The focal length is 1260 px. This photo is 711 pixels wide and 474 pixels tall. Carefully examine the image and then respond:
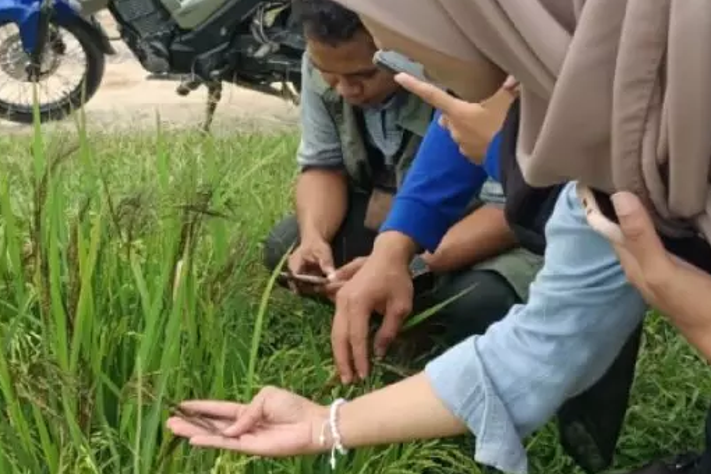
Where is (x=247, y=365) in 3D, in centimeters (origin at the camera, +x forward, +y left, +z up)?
(190, 16, -19)

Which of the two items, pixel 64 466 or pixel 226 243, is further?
pixel 226 243

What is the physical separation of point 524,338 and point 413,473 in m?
0.36

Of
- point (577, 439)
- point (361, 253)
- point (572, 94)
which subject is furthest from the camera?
point (361, 253)

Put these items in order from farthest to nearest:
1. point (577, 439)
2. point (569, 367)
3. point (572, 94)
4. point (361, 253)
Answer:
1. point (361, 253)
2. point (577, 439)
3. point (569, 367)
4. point (572, 94)

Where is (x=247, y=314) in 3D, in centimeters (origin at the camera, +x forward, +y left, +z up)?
(211, 18, -13)

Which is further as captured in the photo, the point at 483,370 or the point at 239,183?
the point at 239,183

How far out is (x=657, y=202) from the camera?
115 cm

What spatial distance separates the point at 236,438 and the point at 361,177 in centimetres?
107

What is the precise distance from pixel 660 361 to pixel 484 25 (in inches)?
55.0

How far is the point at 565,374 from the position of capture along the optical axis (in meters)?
1.47

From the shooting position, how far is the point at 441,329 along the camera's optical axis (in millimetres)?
2224

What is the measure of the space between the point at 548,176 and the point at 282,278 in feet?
3.67

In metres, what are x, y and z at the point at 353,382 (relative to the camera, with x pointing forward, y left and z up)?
(1.94, 0.00, -0.22)

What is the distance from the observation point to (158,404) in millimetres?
1543

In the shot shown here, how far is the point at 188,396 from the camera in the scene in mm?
1747

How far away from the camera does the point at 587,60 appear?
3.50ft

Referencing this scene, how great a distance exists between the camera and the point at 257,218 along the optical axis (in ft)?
8.48

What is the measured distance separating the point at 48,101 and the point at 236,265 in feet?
10.2

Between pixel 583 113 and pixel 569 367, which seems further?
pixel 569 367

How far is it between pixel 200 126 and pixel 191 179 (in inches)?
88.0

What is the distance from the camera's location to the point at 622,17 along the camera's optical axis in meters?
1.03

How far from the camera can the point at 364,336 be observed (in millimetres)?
1912
